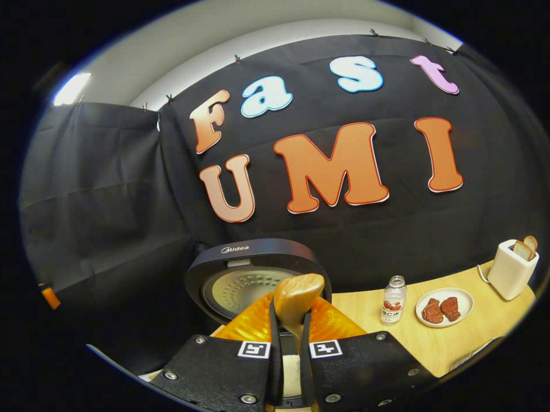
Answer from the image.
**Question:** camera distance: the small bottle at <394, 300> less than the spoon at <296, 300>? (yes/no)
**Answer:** No

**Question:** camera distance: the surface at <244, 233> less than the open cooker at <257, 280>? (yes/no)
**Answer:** No

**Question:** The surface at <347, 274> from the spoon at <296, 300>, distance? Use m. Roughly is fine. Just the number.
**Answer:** 0.66

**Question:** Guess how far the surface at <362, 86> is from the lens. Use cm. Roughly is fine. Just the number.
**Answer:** 49

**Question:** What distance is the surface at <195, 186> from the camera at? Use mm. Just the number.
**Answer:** 923

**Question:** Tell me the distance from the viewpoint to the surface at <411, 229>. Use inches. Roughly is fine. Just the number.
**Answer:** 21

